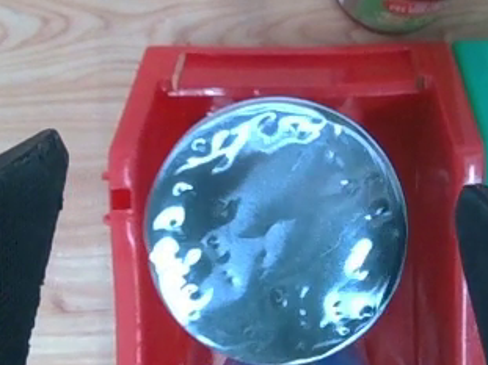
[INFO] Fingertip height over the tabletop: 5.8 inches.
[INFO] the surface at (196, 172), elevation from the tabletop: 6.0 inches.
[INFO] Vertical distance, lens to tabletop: 11.7 inches.
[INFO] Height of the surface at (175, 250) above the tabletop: 6.0 inches.
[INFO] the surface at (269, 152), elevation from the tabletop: 6.0 inches.
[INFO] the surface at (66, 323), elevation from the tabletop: 0.0 inches.
